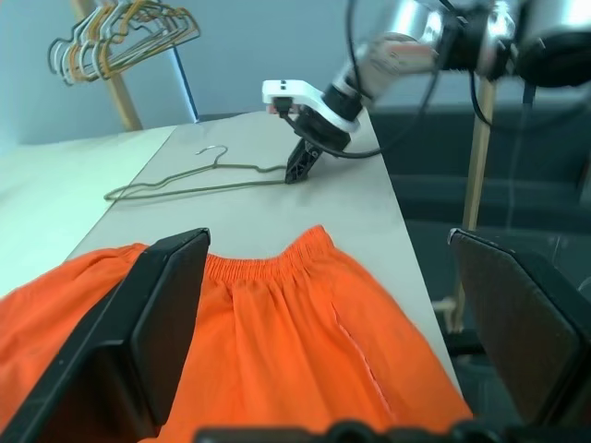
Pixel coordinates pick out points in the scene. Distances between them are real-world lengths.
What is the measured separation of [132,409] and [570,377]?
77 mm

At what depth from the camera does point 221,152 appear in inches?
23.14

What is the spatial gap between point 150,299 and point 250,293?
0.742 feet

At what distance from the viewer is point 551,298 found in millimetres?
66

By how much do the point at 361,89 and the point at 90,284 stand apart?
338mm

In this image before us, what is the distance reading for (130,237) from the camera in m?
0.425

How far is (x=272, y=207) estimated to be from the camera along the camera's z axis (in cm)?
42.5

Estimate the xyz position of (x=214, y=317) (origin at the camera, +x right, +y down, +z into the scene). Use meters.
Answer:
(-0.059, 0.071, 0.278)

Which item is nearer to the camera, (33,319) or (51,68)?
(33,319)

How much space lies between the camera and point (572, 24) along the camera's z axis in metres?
0.279

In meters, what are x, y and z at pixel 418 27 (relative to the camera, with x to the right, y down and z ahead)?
(0.117, -0.184, 0.334)

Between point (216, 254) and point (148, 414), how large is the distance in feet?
0.996

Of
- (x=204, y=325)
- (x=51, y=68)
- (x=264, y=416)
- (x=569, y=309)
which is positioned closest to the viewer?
(x=569, y=309)

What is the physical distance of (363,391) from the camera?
0.212 metres

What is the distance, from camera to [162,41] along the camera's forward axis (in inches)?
29.30

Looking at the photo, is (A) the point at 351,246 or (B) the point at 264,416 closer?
(B) the point at 264,416

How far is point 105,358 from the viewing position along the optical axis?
60mm

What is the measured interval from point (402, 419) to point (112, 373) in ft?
0.558

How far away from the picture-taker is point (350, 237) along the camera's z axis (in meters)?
0.352

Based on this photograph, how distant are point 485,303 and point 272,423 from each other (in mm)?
157

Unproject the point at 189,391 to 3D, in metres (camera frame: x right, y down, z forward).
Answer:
(-0.065, 0.106, 0.229)

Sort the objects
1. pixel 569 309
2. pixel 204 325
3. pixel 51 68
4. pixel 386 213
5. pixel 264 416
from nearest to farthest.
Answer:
pixel 569 309, pixel 264 416, pixel 204 325, pixel 386 213, pixel 51 68

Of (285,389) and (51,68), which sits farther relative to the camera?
(51,68)
